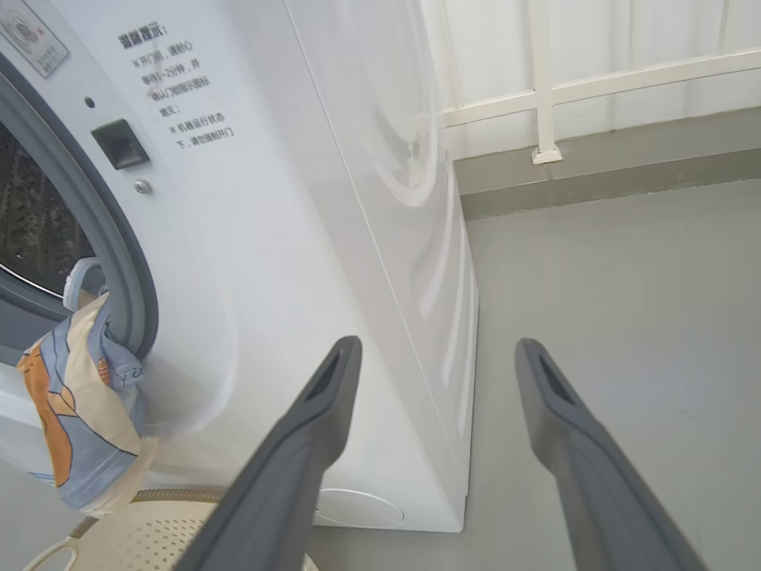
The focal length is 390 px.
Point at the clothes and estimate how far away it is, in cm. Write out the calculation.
Position in the image: (78, 411)
Edges: (35, 406), (143, 371)
Apparent span = √((143 - 35)² + (406 - 371)²) = 114 px
True span ≈ 8.3 cm
Distance = focal length · true span / apparent span = 390 · 8.3 / 114 = 28.4 cm
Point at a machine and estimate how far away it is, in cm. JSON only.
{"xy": [330, 197], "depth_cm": 18.5}
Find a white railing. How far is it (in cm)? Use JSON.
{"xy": [545, 96], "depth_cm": 77.0}
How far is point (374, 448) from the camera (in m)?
0.294
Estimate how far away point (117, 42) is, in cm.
13.5
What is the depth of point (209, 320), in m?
0.250
